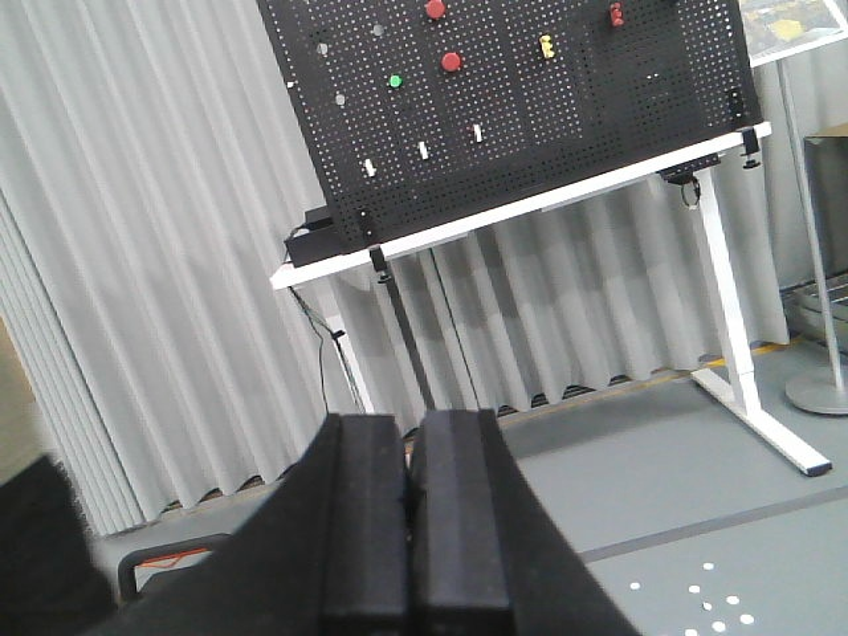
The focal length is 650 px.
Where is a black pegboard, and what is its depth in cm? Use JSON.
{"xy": [596, 93], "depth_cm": 142.6}
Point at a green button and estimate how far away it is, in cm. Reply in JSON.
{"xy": [395, 80], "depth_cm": 141.1}
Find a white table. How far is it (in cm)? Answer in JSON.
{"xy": [530, 204], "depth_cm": 144.2}
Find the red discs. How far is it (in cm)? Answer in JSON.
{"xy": [451, 62], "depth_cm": 139.8}
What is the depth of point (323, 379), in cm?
227.7
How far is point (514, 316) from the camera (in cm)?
223.2
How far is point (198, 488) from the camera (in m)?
2.357
